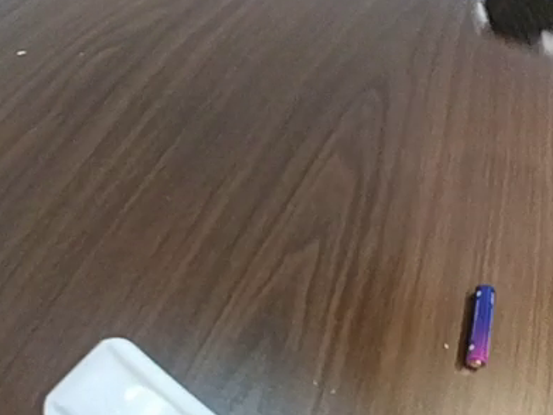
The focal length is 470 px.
Which has the lower depth value, the spot at pixel x=411, y=332 or the spot at pixel x=251, y=72?
=> the spot at pixel x=411, y=332
Which has the lower depth value, the spot at pixel x=244, y=371 or the spot at pixel x=385, y=187?
=> the spot at pixel x=244, y=371
Which has the lower depth value, the spot at pixel x=280, y=246 or the spot at pixel x=236, y=54?
=> the spot at pixel x=280, y=246
the depth at the spot at pixel x=552, y=131 in m?
=> roughly 0.325 m
